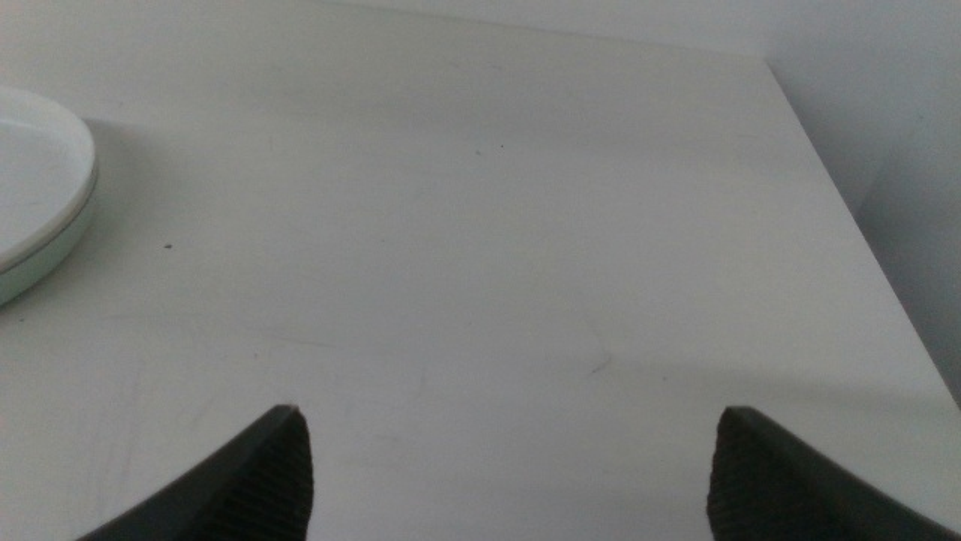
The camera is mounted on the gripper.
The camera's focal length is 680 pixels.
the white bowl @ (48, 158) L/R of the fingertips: left
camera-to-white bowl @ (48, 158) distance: 38 cm
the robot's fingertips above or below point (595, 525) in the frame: above
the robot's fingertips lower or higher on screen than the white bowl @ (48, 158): lower
